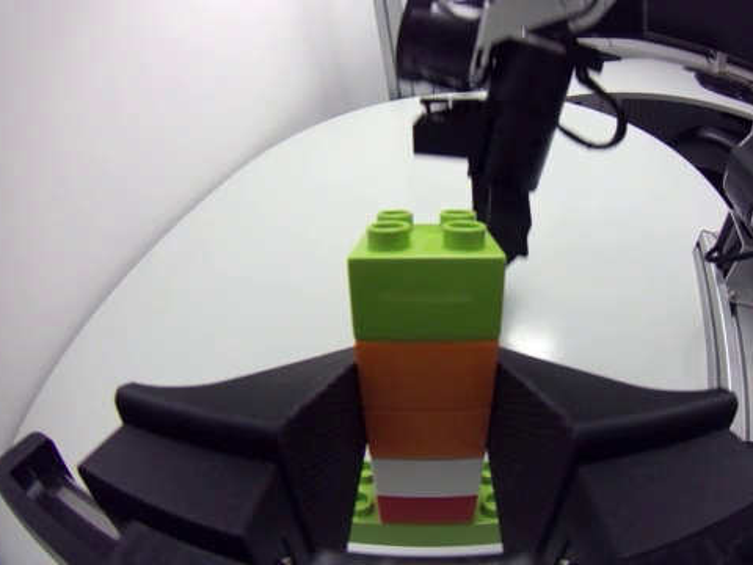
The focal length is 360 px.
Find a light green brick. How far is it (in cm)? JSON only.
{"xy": [425, 269], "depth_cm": 7.6}
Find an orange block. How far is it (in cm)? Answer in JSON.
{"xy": [421, 375], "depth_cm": 8.4}
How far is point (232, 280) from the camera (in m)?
0.442
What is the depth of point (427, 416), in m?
0.088
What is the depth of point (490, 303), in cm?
7.9
